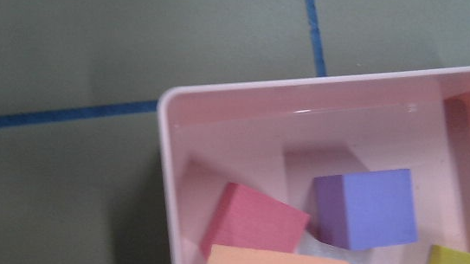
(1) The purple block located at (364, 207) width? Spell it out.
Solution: Eight centimetres.
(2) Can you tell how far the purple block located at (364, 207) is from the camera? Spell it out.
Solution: Thirty-two centimetres.
